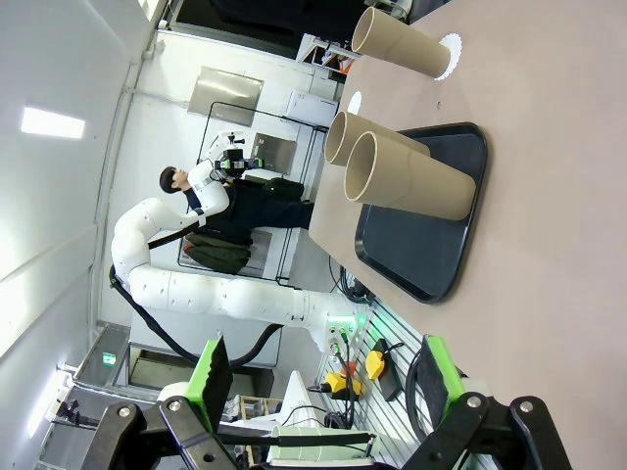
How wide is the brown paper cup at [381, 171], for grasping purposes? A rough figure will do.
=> around 7 cm
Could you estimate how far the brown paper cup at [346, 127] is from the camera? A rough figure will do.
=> around 49 cm
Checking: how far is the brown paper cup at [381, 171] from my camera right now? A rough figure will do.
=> around 38 cm
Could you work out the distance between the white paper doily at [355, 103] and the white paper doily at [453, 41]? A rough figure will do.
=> around 46 cm
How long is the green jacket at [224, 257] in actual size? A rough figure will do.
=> around 71 cm
